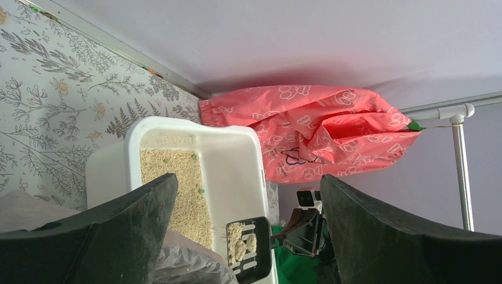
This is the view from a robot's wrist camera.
Question: the depth at the black slotted scoop located at 251,269 (cm)? Reply in plain English.
Answer: The range from the camera to the black slotted scoop located at 251,269 is 42.5 centimetres.

